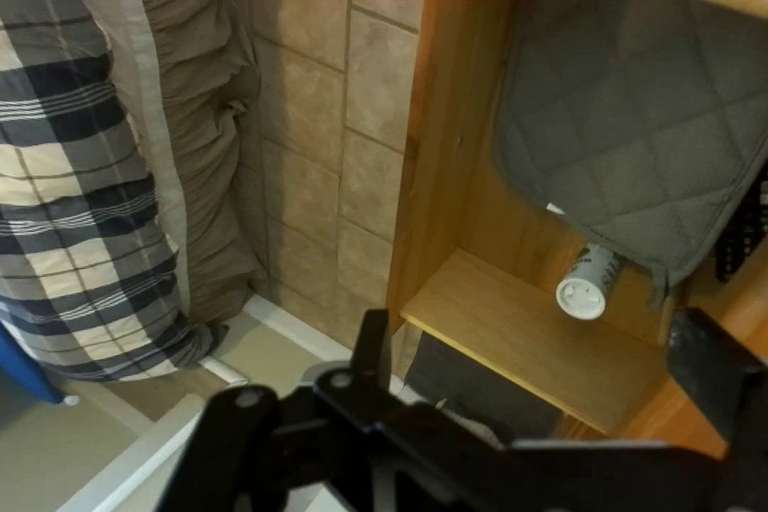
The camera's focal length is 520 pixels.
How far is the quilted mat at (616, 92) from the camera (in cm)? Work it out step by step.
Actual size ≈ 21.0 cm
Edge pixels: (513, 28), (756, 178)
Size in pixels = √((756 - 513)² + (178 - 28)²) = 286 px
Depth = focal length × actual size / size in pixels = 520 × 21.0 / 286 = 38.2 cm
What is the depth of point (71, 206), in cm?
121.0
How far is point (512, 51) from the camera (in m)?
0.425
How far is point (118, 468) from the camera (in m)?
1.710
